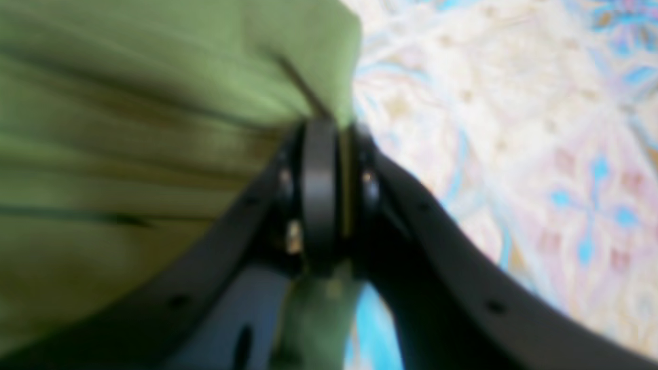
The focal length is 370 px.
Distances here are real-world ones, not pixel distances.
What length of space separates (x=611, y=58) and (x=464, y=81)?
9.4 cm

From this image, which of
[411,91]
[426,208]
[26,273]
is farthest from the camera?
[411,91]

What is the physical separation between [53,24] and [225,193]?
8.8 cm

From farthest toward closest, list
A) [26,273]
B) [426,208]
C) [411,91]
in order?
[411,91] → [26,273] → [426,208]

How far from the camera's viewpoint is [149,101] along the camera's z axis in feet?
0.465

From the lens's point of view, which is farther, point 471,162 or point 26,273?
point 471,162

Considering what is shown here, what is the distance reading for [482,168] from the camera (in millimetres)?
189

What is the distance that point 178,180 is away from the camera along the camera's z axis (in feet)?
0.478

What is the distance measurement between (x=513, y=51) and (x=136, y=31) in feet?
0.595

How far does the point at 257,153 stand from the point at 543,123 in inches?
6.01

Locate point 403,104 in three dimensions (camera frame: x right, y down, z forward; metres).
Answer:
(0.037, -0.040, 0.183)

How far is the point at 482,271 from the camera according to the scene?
6.5 cm

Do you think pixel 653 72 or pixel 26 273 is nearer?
pixel 26 273

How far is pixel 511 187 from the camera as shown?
7.52 inches

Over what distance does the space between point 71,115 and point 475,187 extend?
0.180 metres

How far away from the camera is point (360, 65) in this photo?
181 mm

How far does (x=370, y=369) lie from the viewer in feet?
0.577

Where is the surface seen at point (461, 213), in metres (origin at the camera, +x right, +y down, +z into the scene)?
(0.066, 0.014, 0.185)

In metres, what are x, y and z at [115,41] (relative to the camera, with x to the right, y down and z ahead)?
(-0.080, -0.054, 0.137)

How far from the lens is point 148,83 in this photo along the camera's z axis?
0.140m

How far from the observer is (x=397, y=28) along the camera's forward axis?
0.608 feet

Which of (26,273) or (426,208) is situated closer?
(426,208)

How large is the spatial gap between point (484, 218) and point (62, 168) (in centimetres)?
18.6
